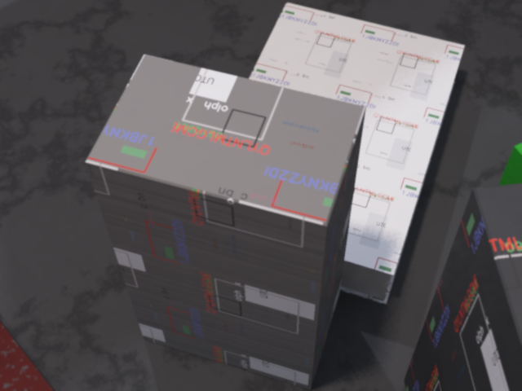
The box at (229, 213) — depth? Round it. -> The depth is 31 cm.
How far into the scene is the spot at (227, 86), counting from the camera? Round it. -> 33 cm from the camera.
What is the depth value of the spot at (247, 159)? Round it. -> The depth is 31 cm.
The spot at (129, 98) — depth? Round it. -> It's roughly 33 cm from the lens.
